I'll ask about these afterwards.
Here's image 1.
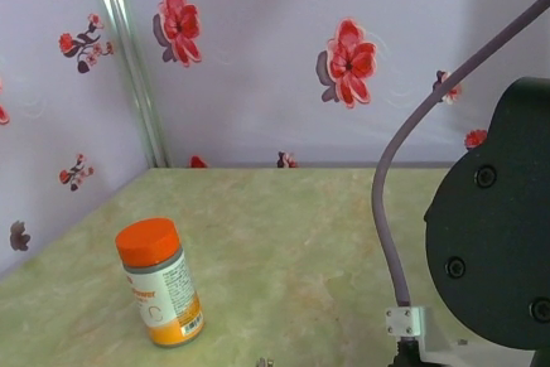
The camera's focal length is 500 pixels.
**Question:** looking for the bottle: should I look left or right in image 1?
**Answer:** left

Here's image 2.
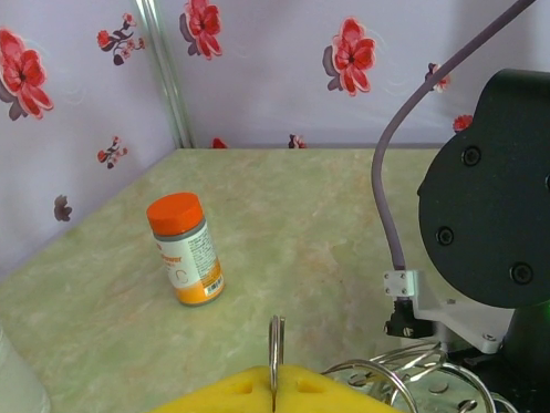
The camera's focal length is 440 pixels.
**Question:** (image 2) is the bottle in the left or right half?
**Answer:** left

